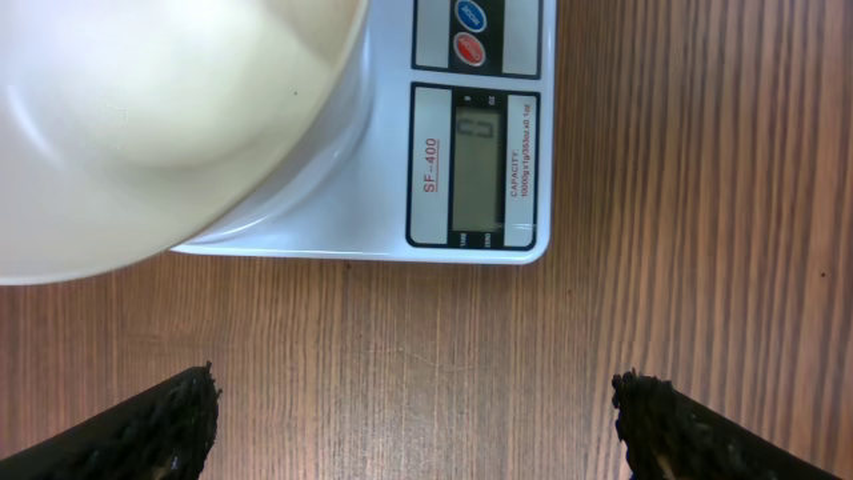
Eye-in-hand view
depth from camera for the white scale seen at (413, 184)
178mm
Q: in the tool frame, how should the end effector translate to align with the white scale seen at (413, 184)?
Left: 5mm, up: 15mm
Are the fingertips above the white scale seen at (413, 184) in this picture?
No
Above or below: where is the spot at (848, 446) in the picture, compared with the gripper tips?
Below
